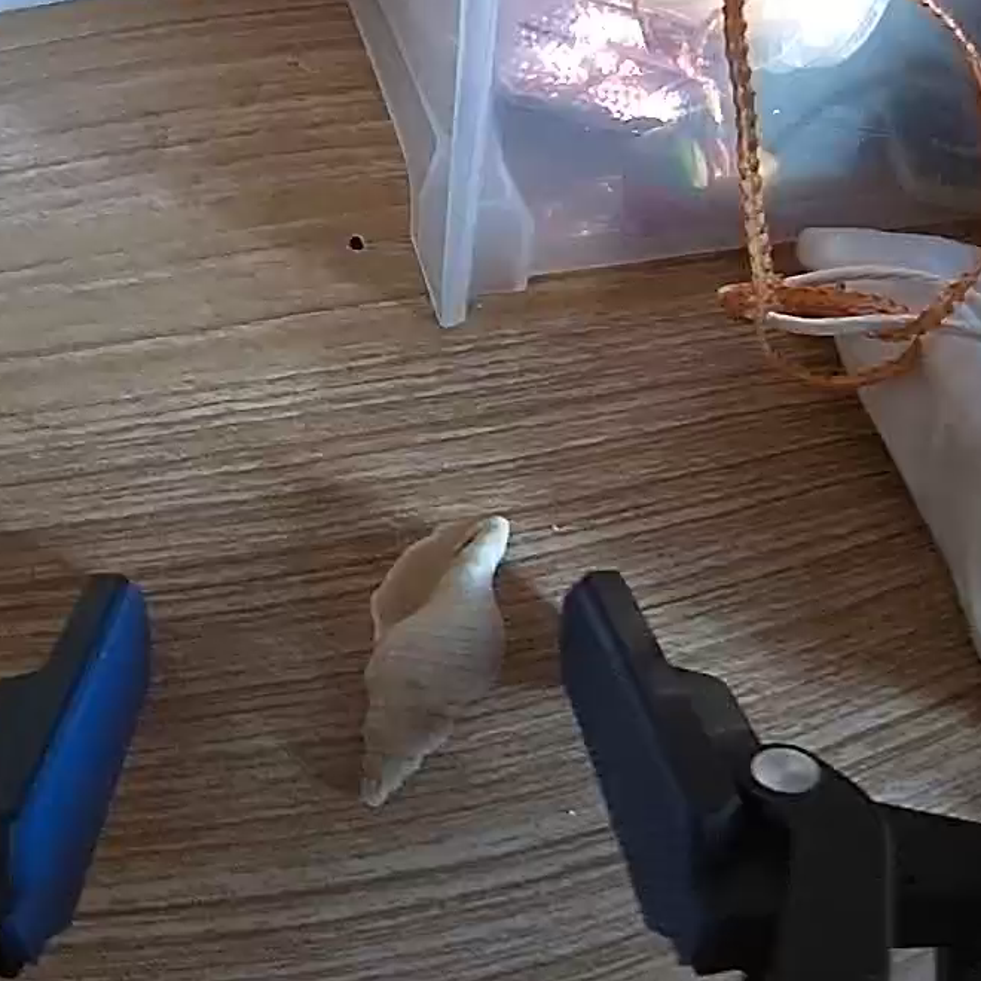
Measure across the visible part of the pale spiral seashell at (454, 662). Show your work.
Actual size ≈ 1.8 cm
Edges: (368, 658), (502, 665)
Apparent size = sqrt((502 - 368)^2 + (665 - 658)^2) = 134 px
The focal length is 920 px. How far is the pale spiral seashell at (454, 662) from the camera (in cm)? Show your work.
Distance from the camera = focal length * actual size / apparent size = 920 * 1.8 / 134 = 12.4 cm
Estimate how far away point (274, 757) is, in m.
0.12
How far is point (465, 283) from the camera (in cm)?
15.7
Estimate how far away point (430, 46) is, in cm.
13.9
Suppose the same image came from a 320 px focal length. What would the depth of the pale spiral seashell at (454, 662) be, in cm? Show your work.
Distance from the camera = focal length * actual size / apparent size = 320 * 1.8 / 134 = 4.3 cm
